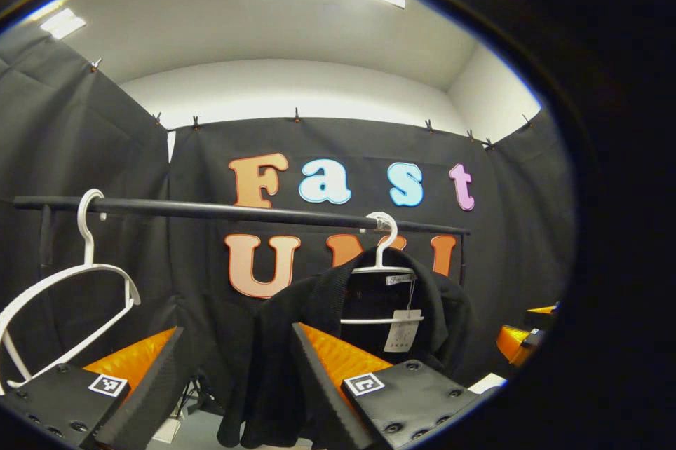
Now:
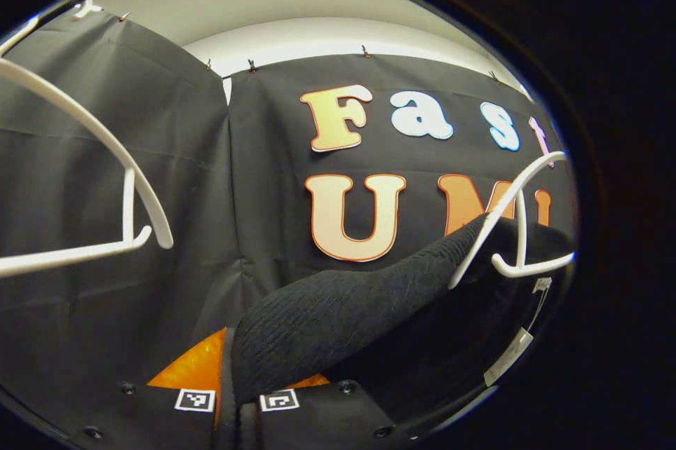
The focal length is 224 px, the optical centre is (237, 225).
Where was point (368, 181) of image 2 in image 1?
[271, 241]
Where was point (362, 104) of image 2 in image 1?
[278, 172]
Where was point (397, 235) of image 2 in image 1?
[292, 280]
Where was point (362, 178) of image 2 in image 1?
[267, 238]
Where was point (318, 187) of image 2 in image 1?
[234, 244]
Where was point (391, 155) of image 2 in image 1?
[293, 219]
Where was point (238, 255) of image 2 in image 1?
[173, 292]
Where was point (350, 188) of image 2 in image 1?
[258, 245]
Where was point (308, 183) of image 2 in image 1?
[226, 240]
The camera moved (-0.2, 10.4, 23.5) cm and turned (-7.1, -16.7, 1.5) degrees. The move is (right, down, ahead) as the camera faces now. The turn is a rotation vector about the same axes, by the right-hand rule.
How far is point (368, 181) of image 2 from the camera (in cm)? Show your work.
Match in image 1: (271, 241)
Lens distortion: too large to triangulate
Depth by eye ≈ 58.9 cm
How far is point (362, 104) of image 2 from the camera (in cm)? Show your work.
Match in image 1: (278, 172)
Lens distortion: too large to triangulate
Depth by eye ≈ 58.9 cm
